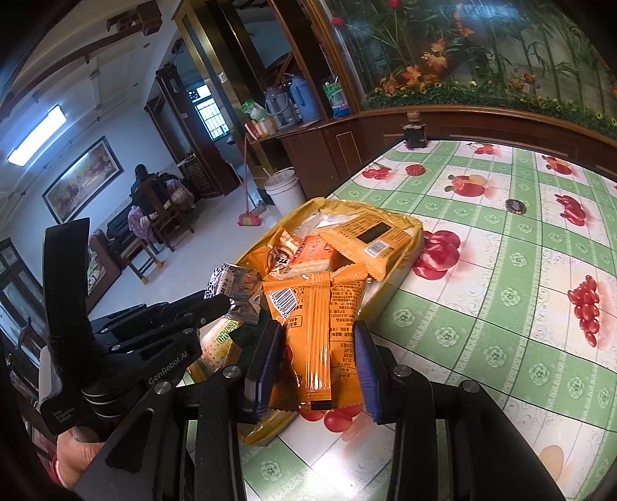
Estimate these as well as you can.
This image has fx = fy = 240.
1. Range to the patterned packet at <218, 283>? (Unit: centimetres) Roughly is fine. Write numbers in words.
Twenty centimetres.
2. Seen from the camera, which is farther off, point <123, 200> or the barcode at <283, 303>?
Point <123, 200>.
3. Estimate depth: point <350, 166>. (Unit: centimetres) Roughly is fine. Write numbers in words.
One hundred forty-seven centimetres.
4. Give me the depth of point <262, 180>. (Unit: centimetres) Roughly is fine. Write numbers in words.
Two hundred twenty-six centimetres.
5. Estimate depth: point <112, 226>. (Unit: centimetres) Roughly is fine. Write numbers in words.
Three hundred twenty-nine centimetres.
6. Give the depth of point <121, 235> relative to the camera. (Unit: centimetres) Roughly is fine. Write numbers in words.
Three hundred twenty-five centimetres.
